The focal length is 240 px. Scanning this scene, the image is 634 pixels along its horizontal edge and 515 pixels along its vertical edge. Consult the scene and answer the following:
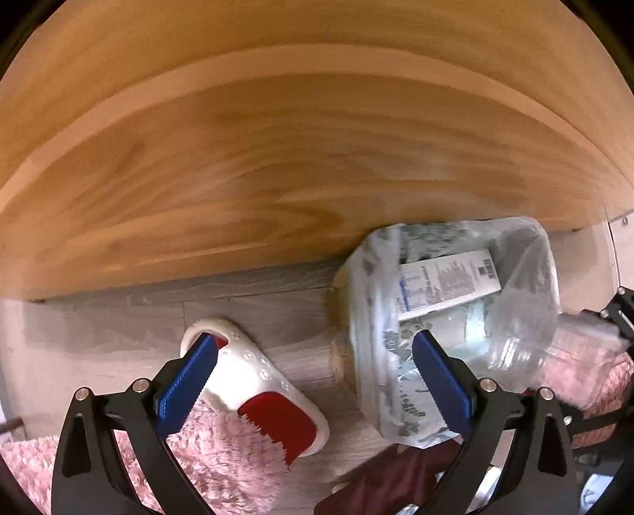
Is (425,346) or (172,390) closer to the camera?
(172,390)

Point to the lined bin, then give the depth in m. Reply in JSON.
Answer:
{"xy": [455, 300], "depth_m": 0.252}

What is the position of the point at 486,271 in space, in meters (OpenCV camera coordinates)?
(0.220, 0.004, 0.258)

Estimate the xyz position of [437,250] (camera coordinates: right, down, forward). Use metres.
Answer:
(0.140, -0.020, 0.254)

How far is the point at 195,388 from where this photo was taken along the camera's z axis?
8.2cm

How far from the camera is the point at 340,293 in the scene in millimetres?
326

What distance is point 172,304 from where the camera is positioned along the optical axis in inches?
13.23

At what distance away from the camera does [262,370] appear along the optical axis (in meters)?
0.296

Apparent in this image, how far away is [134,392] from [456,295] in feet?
0.980

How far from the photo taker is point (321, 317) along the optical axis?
34.0cm

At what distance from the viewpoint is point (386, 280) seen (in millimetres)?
170

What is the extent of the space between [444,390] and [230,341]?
0.947 ft

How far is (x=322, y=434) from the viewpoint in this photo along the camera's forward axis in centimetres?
28.2

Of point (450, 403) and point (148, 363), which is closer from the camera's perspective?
point (450, 403)

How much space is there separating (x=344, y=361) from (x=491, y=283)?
0.222m

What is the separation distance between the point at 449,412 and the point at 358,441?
32.6cm

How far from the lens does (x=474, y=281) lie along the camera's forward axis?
25.5cm

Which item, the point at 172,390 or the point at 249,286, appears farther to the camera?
the point at 249,286
